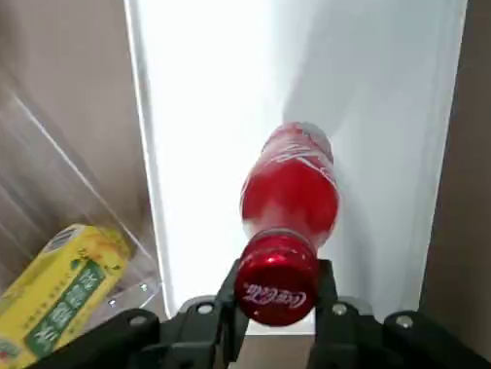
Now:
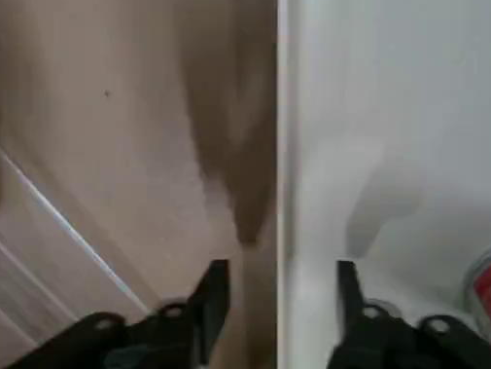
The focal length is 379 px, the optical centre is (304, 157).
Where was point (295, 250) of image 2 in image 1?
[153, 124]
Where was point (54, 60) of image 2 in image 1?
[22, 22]
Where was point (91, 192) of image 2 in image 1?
[42, 94]
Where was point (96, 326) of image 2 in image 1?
on the gripper
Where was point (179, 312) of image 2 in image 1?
on the gripper
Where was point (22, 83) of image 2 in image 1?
[5, 34]
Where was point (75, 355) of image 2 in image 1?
on the gripper
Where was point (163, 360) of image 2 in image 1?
on the gripper
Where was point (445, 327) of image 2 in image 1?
on the gripper
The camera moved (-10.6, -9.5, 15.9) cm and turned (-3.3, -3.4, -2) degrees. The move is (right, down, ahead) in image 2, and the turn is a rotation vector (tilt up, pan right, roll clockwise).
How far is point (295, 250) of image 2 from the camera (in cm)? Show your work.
Same point in image 1: (153, 124)
Lens distortion: small
Without the rotation = (153, 124) rotated by (3.3, 3.4, 2) degrees = (179, 98)
Disparity in y = 98 − 250 = -152 px
Pixels from centre = 98 − 157 = -59 px
Depth = (focal length × move down − pixels from centre × move ahead) ÷ disparity = (379 × (-9.5) − (-59) × 15.9) ÷ (-152) = (-3600.5 − (-938.1)) ÷ (-152) = -2662.4 ÷ (-152) = 17.5 cm
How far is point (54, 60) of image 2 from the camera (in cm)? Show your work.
Same point in image 1: (22, 22)
Lens distortion: small
Without the rotation = (22, 22) rotated by (3.3, 3.4, 2) degrees = (55, -6)
Disparity in y = -6 − 60 = -66 px
Pixels from centre = -6 − 157 = -163 px
Depth = (focal length × move down − pixels from centre × move ahead) ÷ disparity = (379 × (-9.5) − (-163) × 15.9) ÷ (-66) = (-3600.5 − (-2591.7)) ÷ (-66) = -1008.8 ÷ (-66) = 15.3 cm
